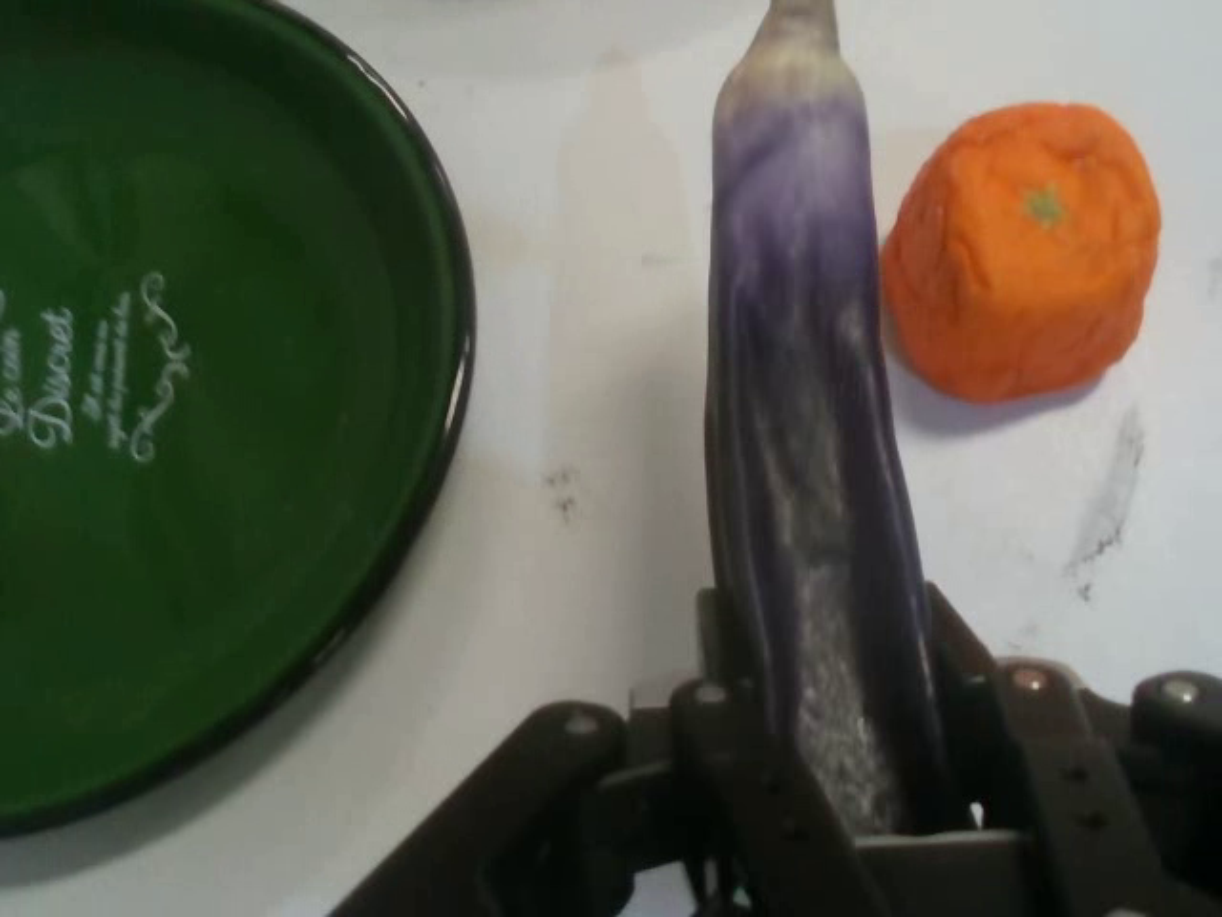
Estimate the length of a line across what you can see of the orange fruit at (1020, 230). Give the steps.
Physical span: about 7.0 cm
Opposite edges: (1020, 104), (1020, 402)
Span in pixels = 402 - 104 = 298 px
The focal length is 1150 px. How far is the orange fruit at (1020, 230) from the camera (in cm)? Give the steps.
Distance = focal length * physical span / span in pixels = 1150 * 7.0 / 298 = 27.0 cm
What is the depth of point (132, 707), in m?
0.27
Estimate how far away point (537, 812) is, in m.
0.12
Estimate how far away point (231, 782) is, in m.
0.27
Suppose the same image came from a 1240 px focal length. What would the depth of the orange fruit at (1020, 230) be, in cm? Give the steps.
Distance = focal length * physical span / span in pixels = 1240 * 7.0 / 298 = 29.1 cm
